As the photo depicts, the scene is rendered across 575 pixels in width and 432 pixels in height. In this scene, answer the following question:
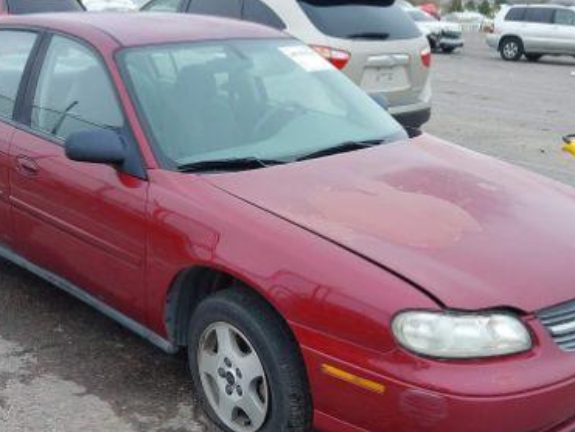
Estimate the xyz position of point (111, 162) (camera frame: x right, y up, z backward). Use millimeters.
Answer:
(-752, 228, -3354)

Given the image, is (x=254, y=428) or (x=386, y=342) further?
(x=254, y=428)

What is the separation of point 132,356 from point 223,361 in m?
0.91

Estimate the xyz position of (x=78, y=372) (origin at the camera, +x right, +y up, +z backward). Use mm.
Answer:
(-1007, -752, -3719)

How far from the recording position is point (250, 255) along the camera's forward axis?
2928 millimetres

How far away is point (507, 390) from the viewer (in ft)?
8.31

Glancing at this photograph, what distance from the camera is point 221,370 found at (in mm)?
3189

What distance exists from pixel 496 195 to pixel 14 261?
102 inches

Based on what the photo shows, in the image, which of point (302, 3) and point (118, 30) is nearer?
point (118, 30)

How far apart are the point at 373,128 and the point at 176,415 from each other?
69.2 inches

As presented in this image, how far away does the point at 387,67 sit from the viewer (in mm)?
7850

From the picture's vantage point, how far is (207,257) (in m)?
3.07

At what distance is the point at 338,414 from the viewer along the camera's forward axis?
9.12ft

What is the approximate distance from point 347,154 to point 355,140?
8.5 inches

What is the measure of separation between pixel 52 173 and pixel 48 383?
3.29 feet

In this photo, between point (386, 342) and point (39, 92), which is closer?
point (386, 342)

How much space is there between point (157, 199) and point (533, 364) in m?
1.59

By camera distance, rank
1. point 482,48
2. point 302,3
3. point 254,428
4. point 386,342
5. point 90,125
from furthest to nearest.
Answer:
point 482,48 → point 302,3 → point 90,125 → point 254,428 → point 386,342

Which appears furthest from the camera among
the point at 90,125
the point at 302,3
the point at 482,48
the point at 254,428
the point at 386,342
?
the point at 482,48

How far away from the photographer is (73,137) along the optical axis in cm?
338

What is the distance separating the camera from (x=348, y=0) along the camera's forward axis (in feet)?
26.6

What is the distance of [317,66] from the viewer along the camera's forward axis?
4411 millimetres

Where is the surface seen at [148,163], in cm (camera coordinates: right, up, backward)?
(-59, 22, -337)
